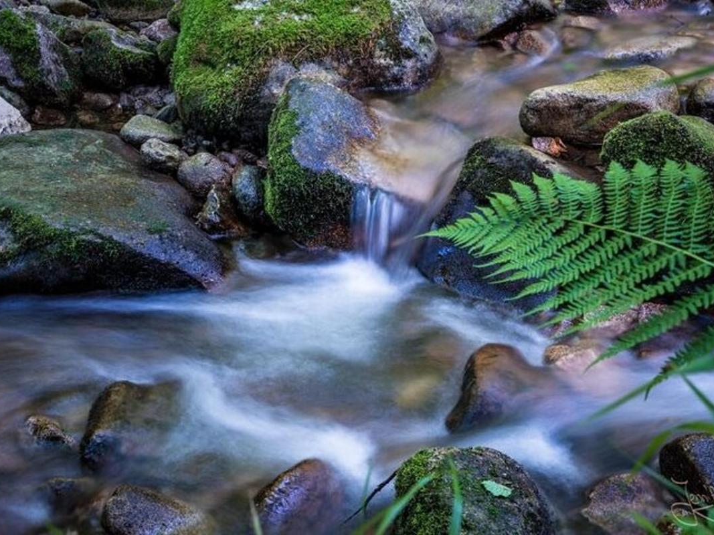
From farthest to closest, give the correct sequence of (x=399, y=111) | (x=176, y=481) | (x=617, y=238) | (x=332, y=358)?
(x=399, y=111) > (x=332, y=358) > (x=176, y=481) > (x=617, y=238)

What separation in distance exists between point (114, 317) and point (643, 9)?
290 inches

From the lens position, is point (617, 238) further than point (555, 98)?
No

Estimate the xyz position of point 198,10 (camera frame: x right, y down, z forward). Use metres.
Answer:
(-1.60, -2.59, 6.93)

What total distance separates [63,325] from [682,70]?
20.1ft

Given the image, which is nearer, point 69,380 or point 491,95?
point 69,380

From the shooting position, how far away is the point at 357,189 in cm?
515

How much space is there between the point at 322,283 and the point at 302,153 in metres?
0.99

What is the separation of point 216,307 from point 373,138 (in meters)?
1.94

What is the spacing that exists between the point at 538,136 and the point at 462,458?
11.8ft

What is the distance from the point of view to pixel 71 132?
6.25 m

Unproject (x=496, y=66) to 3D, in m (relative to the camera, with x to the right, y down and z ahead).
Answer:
(1.48, -2.13, 7.22)

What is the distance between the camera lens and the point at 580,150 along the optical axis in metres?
5.51

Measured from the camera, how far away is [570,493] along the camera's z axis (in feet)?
11.0

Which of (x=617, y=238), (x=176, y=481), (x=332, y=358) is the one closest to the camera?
(x=617, y=238)

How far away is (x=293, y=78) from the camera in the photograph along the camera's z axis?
5704 millimetres

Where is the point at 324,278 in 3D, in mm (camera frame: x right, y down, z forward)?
(-247, 85, 5280)

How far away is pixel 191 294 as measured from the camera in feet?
16.4

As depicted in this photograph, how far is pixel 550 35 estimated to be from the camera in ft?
25.5

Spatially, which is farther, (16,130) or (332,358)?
(16,130)

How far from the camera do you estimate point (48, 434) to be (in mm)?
3536

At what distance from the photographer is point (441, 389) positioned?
161 inches

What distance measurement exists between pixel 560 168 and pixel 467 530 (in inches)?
115
